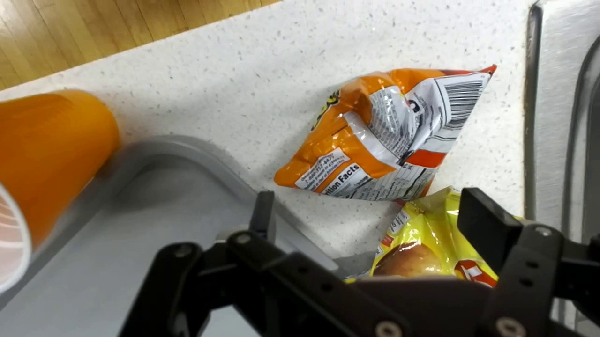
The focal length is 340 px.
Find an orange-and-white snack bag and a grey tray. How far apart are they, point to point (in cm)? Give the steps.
Orange-and-white snack bag: at (375, 135), depth ≈ 21.2 cm
Grey tray: at (178, 196), depth ≈ 27.6 cm
Difference across the image ≈ 15.2 cm
Depth difference = 27.6 - 21.2 = 6.4 cm
Straight-line distance = √(difference across the image² + depth difference²) = √(15.2² + 6.4²) = 16.5 cm
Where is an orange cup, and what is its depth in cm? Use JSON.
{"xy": [56, 155], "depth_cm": 18.1}
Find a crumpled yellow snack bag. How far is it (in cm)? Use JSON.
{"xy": [440, 234], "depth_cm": 24.7}
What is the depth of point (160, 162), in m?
0.263
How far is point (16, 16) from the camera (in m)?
0.229
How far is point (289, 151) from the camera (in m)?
0.262
